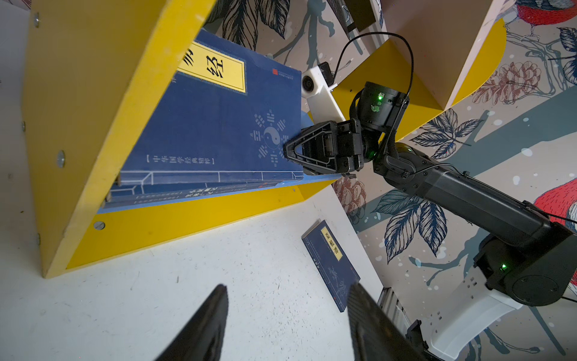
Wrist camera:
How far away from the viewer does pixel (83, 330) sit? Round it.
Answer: 20 cm
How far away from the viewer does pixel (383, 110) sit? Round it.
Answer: 30 cm
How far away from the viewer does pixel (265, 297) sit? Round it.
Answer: 36 cm
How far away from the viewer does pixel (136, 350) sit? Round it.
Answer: 21 cm
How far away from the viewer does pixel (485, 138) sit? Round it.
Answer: 62 cm
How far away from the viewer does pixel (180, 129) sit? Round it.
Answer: 16 cm
